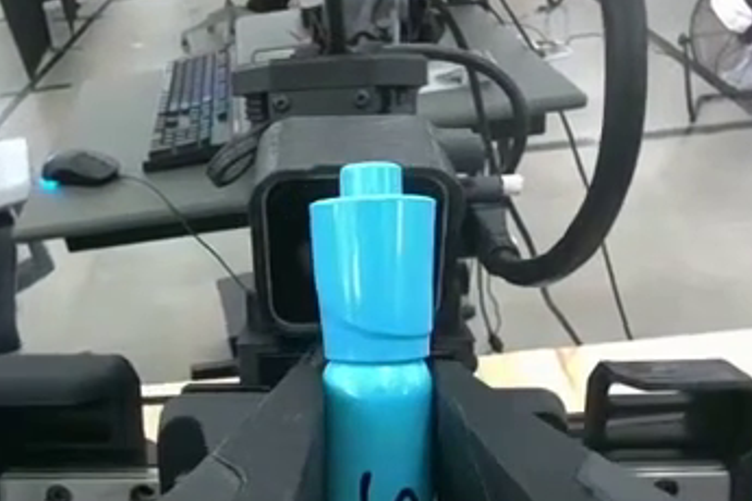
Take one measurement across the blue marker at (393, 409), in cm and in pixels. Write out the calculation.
Physical span: about 1.4 cm
Edge pixels: (326, 409), (431, 409)
Span in pixels = 431 - 326 = 105 px
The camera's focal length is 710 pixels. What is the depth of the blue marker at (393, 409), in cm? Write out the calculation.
Depth = focal length * physical span / span in pixels = 710 * 1.4 / 105 = 9.5 cm
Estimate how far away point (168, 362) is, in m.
2.071
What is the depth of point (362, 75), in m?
0.224
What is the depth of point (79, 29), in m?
4.364
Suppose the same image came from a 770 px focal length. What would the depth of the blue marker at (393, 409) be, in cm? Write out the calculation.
Depth = focal length * physical span / span in pixels = 770 * 1.4 / 105 = 10.3 cm
